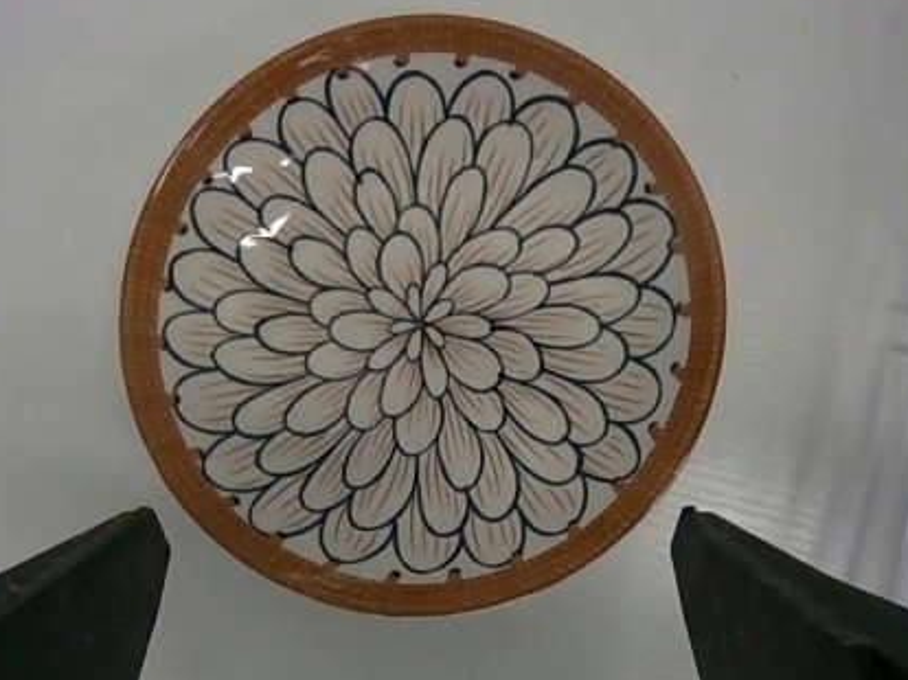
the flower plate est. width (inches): 8
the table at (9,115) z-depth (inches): 14
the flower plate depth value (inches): 12
